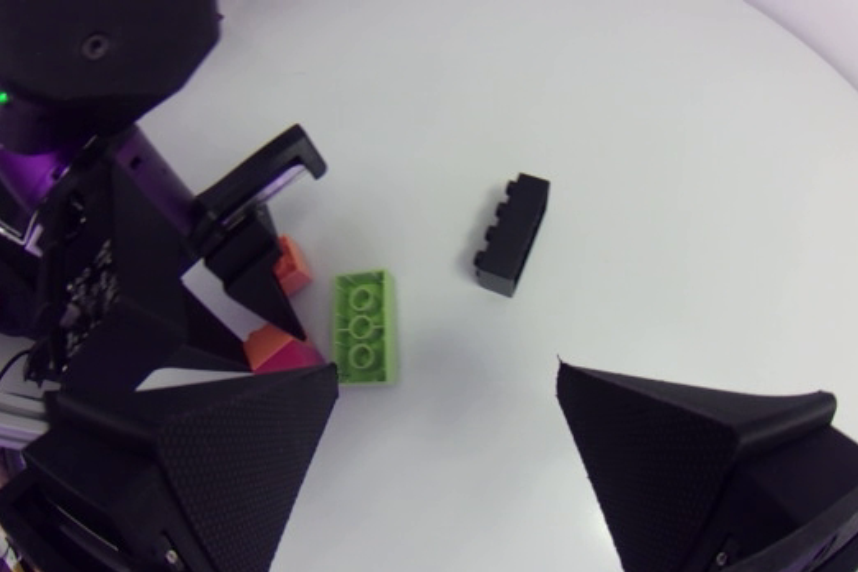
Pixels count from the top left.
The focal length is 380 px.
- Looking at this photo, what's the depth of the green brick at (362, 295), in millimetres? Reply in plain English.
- Relative to the camera, the green brick at (362, 295) sits at a depth of 208 mm.
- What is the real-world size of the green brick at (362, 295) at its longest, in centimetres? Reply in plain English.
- The longest measurement of the green brick at (362, 295) is around 6.3 cm.
